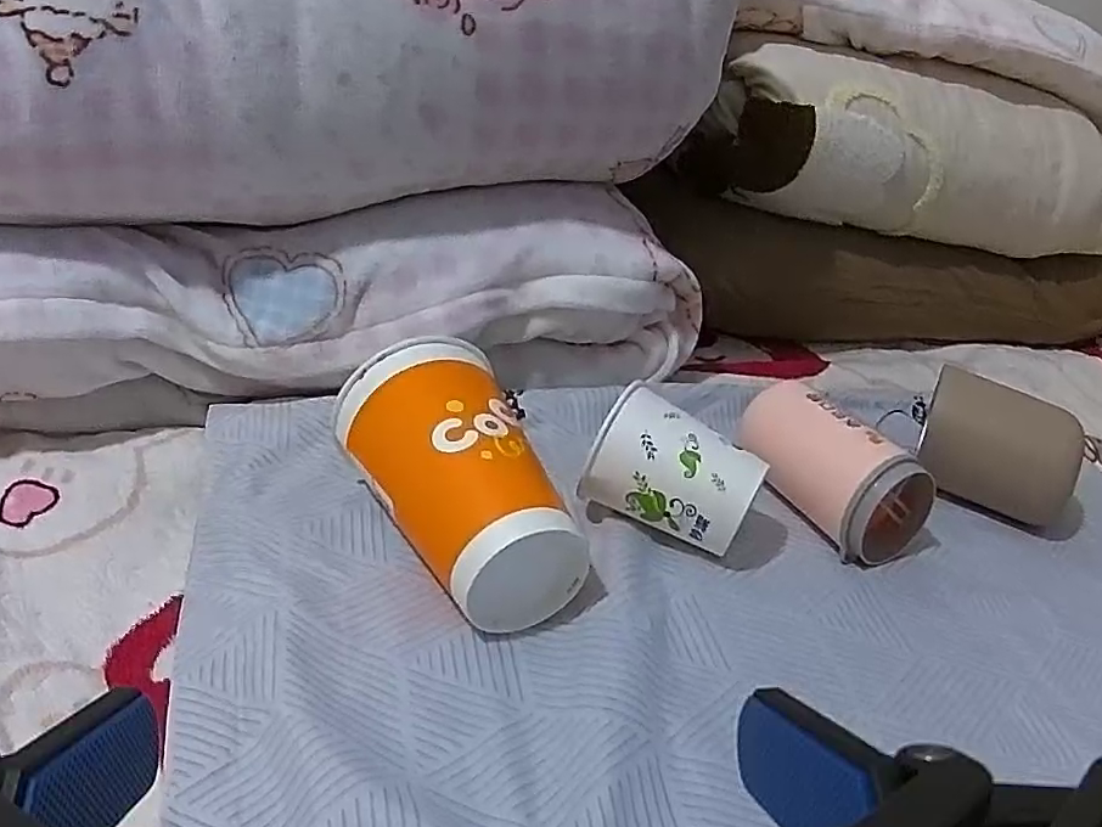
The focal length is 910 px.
If the white leaf-print paper cup at [659, 466] and the orange cup at [423, 416] were packed into a tray keeping their left-to-right order from the photo, which end would the orange cup at [423, 416] go in, right or left?
left
Would sliding the orange cup at [423, 416] a little rightward in the image bring it nearer to the white leaf-print paper cup at [659, 466]?
yes
